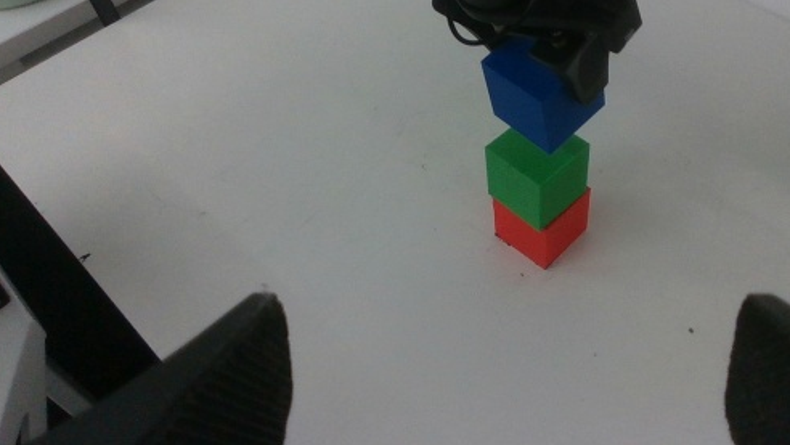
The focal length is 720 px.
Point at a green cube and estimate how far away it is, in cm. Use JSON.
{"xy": [535, 179], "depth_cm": 45.9}
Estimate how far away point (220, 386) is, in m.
0.090
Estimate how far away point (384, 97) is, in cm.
65.8
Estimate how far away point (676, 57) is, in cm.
68.1
